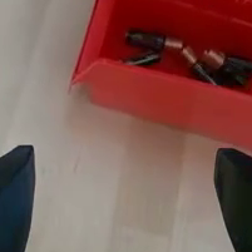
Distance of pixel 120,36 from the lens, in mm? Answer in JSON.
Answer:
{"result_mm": 356}
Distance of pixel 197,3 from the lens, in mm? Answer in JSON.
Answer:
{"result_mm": 318}
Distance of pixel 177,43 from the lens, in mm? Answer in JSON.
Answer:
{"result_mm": 357}
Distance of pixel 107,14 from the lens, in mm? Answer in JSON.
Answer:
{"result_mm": 308}
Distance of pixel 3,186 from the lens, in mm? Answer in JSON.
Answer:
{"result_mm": 79}
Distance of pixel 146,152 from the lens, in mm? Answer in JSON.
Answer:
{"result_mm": 336}
